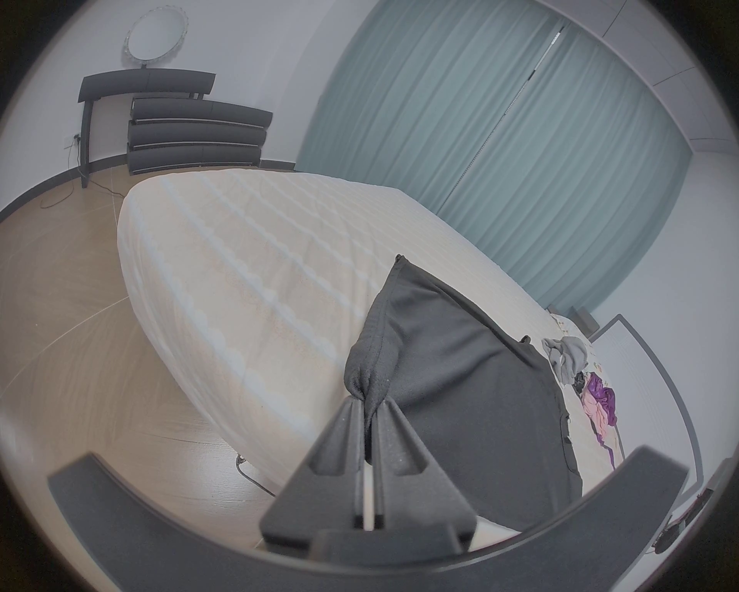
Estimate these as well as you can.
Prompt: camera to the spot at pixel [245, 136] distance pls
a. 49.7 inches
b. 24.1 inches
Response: a.

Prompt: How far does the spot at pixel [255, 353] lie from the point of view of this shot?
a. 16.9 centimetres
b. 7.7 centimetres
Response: a.

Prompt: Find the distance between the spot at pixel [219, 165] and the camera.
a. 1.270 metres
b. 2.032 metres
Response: a.

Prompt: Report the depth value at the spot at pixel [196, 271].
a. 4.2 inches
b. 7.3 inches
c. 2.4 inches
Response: b.

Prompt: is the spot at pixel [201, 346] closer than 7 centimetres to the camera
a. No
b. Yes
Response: a.

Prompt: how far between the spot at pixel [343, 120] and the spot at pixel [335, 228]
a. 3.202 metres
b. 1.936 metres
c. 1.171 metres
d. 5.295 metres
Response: b.

